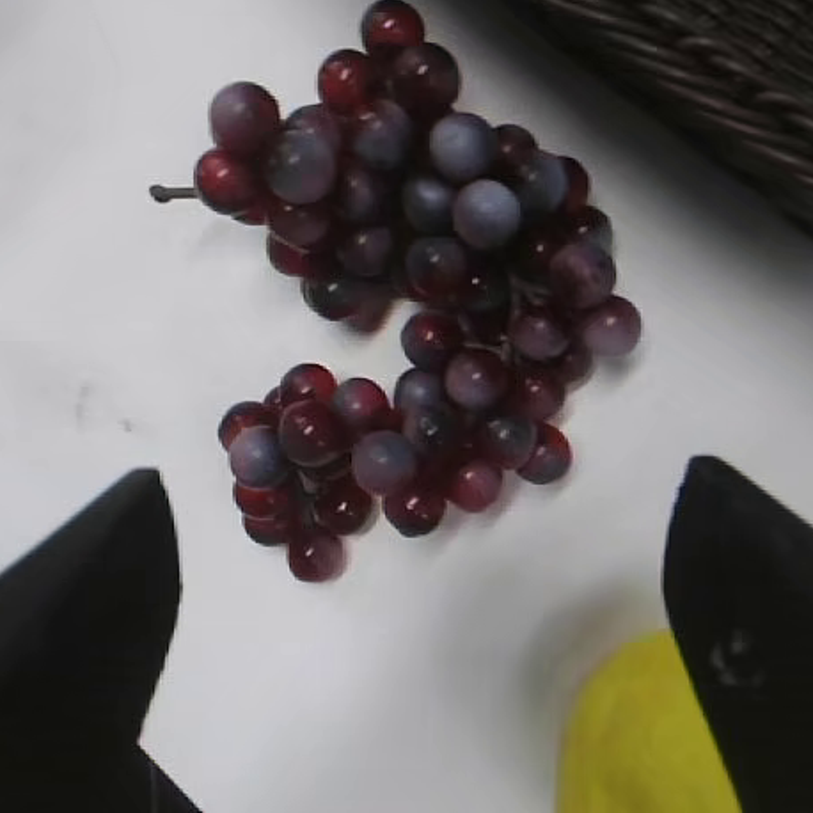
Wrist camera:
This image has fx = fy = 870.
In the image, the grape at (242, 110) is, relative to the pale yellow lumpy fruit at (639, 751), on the left.
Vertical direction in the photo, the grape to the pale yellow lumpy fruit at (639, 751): down.
